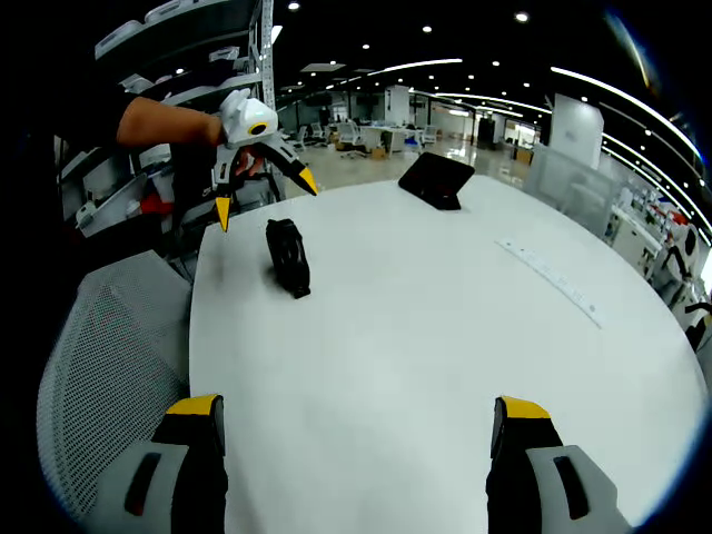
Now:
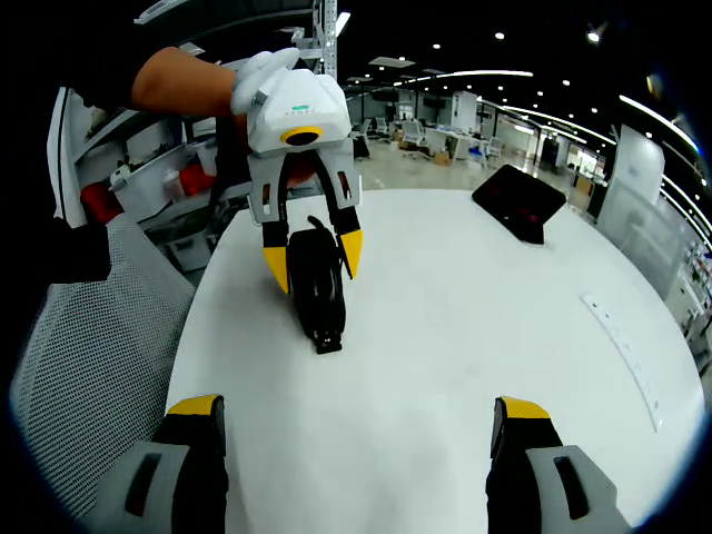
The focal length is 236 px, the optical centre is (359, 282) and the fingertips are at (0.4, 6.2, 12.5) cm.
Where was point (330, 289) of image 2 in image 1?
[301, 252]
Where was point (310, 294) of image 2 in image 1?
[286, 257]
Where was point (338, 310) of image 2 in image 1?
[305, 272]
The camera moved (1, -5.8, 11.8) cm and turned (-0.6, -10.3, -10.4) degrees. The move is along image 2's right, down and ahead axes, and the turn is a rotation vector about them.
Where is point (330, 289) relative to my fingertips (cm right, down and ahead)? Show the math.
In image 1: (301, 252)
Lens distortion: small
Without the rotation = (301, 252) rotated by (0.6, 10.3, 10.4) degrees = (351, 244)
Disparity in y = 244 − 289 = -45 px
Pixels from centre = 244 − 282 = -38 px
Depth = (focal length × move down − pixels from centre × move ahead) / disparity = (236 × (-5.8) − (-38) × 11.8) / (-45) = (-1368.8 − (-448.4)) / (-45) = -920.4 / (-45) = 20.5 cm
Right of the camera = (x − centre x) × depth / focal length = (330 − 359) × 20.5 / 236 = -2.5 cm
Down from the camera = (y − centre y) × depth / focal length = (289 − 282) × 20.5 / 236 = 0.6 cm
From the fingertips = (right, down, depth) − fingertips = (-2.5, 0.6, 20.5) − (0.4, 6.2, 12.5) = (-2.9, -5.6, 8.0) cm
Between the fingers? no
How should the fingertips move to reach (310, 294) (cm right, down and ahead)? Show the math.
In image 1: (286, 257)
Lens distortion: small
Without the rotation = (286, 257) rotated by (0.6, 10.3, 10.4) degrees = (336, 247)
Disparity in y = 247 − 294 = -47 px
Pixels from centre = 247 − 282 = -35 px
Depth = (focal length × move down − pixels from centre × move ahead) / disparity = (236 × (-5.8) − (-35) × 11.8) / (-47) = (-1368.8 − (-413)) / (-47) = -955.8 / (-47) = 20.3 cm
Right of the camera = (x − centre x) × depth / focal length = (310 − 359) × 20.3 / 236 = -4.2 cm
Down from the camera = (y − centre y) × depth / focal length = (294 − 282) × 20.3 / 236 = 1.0 cm
From the fingertips = (right, down, depth) − fingertips = (-4.2, 1.0, 20.3) − (0.4, 6.2, 12.5) = (-4.6, -5.2, 7.8) cm
Between the fingers? no
